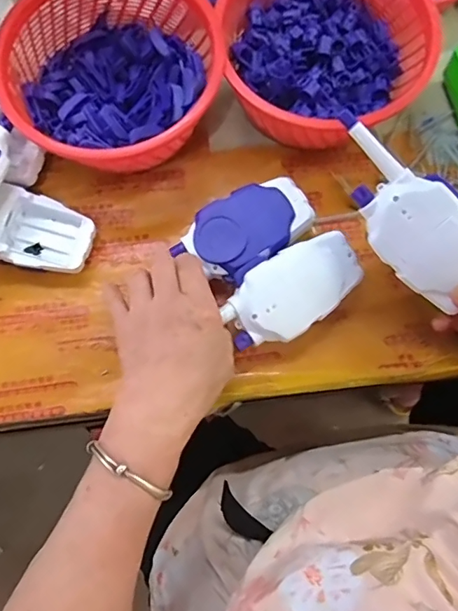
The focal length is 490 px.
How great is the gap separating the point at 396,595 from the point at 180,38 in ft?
1.501

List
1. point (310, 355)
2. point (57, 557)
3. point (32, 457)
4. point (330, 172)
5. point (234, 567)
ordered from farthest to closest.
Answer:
point (32, 457)
point (330, 172)
point (310, 355)
point (234, 567)
point (57, 557)

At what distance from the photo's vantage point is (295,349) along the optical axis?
16.56 inches

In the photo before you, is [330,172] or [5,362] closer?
[5,362]

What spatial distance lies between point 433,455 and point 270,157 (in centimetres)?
30.0

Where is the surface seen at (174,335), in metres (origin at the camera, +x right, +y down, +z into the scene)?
(-0.039, 0.022, 0.341)

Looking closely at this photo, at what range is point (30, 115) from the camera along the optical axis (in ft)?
1.354

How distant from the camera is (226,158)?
464 millimetres

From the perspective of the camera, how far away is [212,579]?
381mm

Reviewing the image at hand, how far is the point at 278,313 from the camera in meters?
0.386

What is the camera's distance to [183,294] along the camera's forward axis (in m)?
0.360

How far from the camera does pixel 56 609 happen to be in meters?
0.278

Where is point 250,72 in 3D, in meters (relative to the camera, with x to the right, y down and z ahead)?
(0.018, -0.204, 0.439)

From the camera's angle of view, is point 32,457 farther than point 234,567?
Yes

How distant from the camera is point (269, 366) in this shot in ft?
1.359

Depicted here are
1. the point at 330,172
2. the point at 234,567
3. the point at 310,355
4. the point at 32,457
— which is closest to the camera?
the point at 234,567

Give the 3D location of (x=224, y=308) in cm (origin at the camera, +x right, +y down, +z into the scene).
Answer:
(-0.4, 0.3, 38.9)

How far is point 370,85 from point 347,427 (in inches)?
28.94

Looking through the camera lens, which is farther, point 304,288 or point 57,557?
point 304,288

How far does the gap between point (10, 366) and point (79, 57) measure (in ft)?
0.926

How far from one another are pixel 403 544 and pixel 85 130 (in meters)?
0.385

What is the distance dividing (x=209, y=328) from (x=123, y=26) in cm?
30.5

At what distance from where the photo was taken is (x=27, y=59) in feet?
1.429
